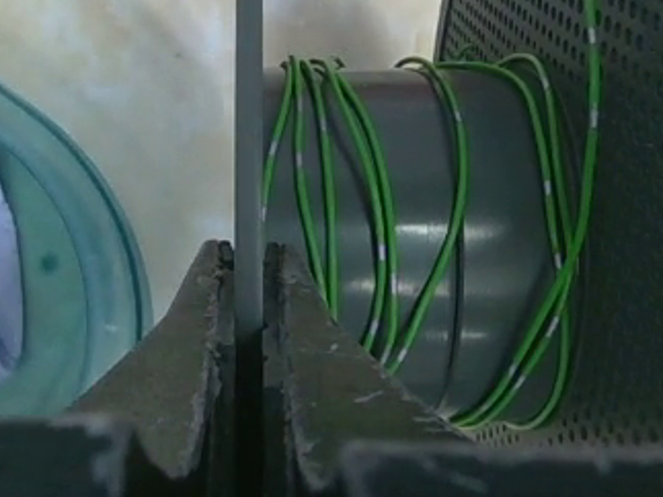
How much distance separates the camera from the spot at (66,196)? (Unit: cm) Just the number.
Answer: 25.1
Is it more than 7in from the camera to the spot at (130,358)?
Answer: No.
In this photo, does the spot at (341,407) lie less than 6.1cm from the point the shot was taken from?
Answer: No.
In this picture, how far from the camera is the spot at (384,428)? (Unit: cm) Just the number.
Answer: 8.0
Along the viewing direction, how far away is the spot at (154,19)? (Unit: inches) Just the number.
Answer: 12.9
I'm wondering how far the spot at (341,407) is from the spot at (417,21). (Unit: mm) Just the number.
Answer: 261
